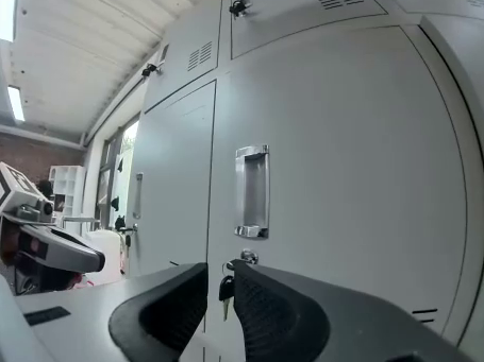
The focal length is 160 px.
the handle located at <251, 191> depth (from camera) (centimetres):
18.6
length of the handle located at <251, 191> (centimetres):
11.0
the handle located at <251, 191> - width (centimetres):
4.2
